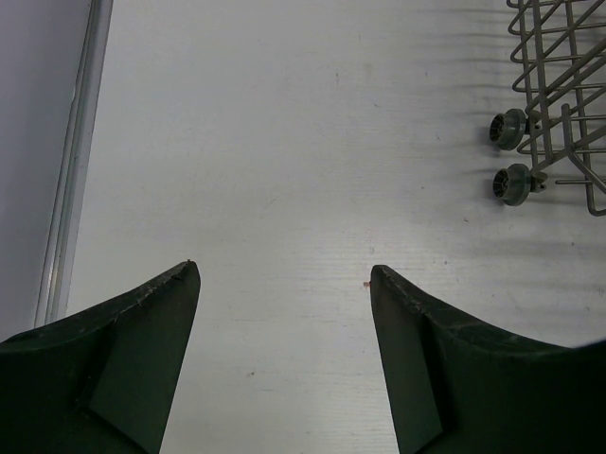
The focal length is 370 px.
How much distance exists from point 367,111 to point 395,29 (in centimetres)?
9.8

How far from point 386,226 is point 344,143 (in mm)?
87

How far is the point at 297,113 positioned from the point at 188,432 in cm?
28.7

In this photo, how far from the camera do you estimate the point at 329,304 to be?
1.018 ft

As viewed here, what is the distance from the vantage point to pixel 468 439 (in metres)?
0.067

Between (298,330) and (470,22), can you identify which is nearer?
(298,330)

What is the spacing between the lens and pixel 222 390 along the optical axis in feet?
0.964

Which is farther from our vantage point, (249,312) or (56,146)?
(56,146)

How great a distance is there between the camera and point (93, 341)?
0.249ft

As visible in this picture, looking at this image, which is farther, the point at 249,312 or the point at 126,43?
the point at 126,43

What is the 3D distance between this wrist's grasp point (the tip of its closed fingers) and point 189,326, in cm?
4.1

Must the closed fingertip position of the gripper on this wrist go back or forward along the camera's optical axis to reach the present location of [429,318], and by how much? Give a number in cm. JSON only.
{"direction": "back", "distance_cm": 6.3}

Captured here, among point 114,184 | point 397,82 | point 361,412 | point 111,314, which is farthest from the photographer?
point 397,82

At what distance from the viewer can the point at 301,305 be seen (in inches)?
12.19

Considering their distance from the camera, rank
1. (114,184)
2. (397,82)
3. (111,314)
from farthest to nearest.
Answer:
(397,82) → (114,184) → (111,314)

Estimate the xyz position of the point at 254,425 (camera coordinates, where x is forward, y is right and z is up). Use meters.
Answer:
(0.288, -0.032, -0.152)

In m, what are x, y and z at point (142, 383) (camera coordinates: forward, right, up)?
(0.098, -0.041, -0.041)

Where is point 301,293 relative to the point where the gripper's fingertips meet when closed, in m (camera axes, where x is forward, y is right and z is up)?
(0.163, 0.010, -0.036)

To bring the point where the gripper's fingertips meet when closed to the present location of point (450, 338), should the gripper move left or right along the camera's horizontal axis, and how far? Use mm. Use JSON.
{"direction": "right", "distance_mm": 36}

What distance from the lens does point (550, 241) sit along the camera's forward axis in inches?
12.77

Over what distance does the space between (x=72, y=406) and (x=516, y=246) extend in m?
0.347

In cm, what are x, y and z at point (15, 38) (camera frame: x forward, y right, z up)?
(31.1, -23.7, 16.3)

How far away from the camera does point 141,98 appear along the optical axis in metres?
0.352

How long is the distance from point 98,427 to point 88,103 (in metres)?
0.363

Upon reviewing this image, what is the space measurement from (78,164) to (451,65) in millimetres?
370

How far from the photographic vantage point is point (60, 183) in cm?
34.5

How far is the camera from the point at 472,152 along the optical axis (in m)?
0.343
